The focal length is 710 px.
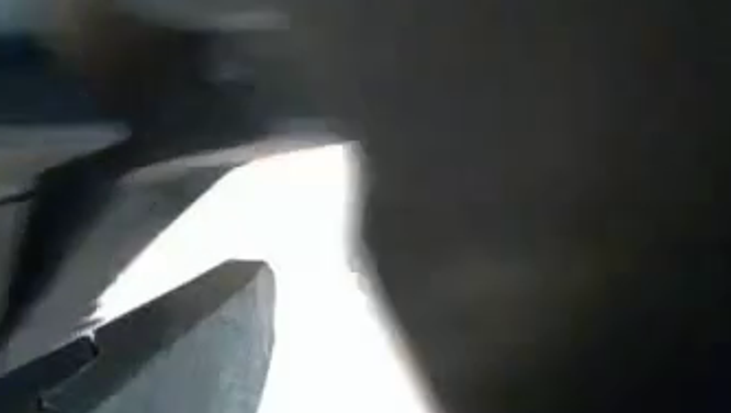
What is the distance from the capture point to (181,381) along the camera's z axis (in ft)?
0.256

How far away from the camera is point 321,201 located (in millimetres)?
183

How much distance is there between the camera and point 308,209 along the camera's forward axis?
179 mm

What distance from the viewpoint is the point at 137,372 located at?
70 millimetres

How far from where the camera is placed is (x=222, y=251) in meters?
0.161

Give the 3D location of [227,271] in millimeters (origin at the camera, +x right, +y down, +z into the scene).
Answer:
(-18, 8, 97)

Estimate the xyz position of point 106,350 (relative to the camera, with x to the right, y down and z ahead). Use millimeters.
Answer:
(-25, 14, 74)

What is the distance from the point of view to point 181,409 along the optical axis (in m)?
0.079

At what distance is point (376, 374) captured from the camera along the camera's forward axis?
0.186 metres

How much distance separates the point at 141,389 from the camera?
0.231ft

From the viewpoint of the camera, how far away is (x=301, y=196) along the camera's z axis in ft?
0.586
